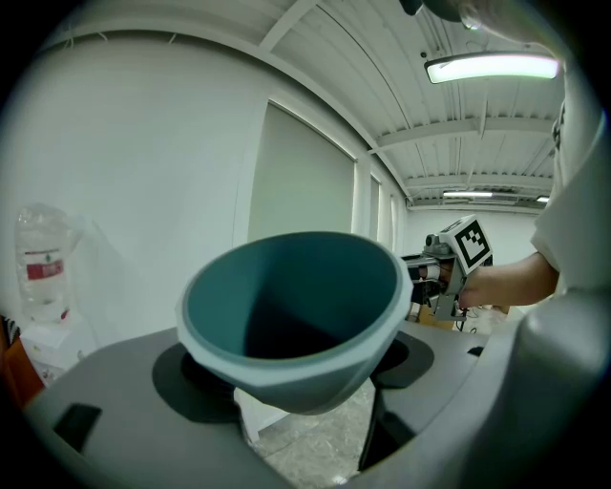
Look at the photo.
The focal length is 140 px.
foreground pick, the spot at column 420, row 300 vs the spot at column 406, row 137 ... the spot at column 420, row 300
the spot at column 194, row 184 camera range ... 0.63 m
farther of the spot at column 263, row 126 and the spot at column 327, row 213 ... the spot at column 327, row 213
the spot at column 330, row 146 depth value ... 1.65 m
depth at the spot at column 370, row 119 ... 1.57 m
